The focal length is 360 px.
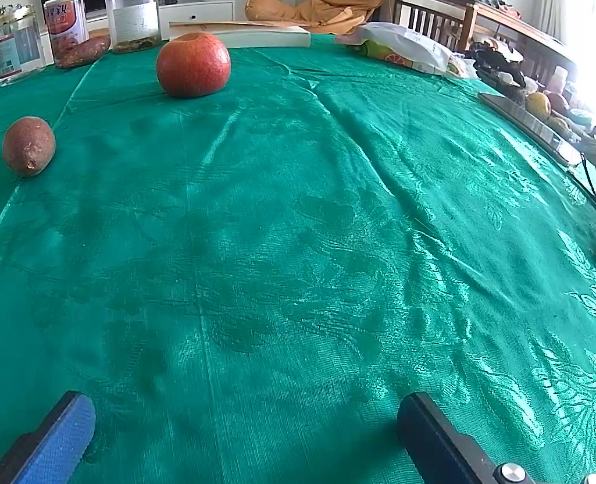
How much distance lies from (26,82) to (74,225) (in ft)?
1.427

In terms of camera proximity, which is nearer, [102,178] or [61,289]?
[61,289]

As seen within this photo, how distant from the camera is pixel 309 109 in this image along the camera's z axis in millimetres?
293

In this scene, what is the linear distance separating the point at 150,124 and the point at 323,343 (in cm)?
21.7

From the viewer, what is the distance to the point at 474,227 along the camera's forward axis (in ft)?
0.649

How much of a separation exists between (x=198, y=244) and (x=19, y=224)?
112 millimetres

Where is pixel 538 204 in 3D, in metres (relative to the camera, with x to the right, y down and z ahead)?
(0.190, -0.036, 0.237)

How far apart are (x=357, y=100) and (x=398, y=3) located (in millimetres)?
2276

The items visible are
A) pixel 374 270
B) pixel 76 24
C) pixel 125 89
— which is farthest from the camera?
pixel 76 24

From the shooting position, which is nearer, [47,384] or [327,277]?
[47,384]

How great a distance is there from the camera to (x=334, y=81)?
36.6 cm

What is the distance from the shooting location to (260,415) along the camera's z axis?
0.351ft

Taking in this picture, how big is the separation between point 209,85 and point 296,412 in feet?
0.914

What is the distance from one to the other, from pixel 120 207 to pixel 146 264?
4.9 cm

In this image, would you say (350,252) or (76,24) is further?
(76,24)

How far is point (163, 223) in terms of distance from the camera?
0.169 metres

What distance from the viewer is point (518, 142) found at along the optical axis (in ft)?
1.085

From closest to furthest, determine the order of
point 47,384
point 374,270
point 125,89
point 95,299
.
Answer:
point 47,384 < point 95,299 < point 374,270 < point 125,89

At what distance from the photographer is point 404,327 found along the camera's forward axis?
14.0cm

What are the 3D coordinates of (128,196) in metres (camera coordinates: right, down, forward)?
(-0.093, -0.028, 0.184)

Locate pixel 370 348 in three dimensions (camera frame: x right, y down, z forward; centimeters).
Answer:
(2.8, 3.9, 13.1)

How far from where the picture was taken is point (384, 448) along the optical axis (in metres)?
0.103

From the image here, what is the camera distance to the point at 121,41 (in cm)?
45.3
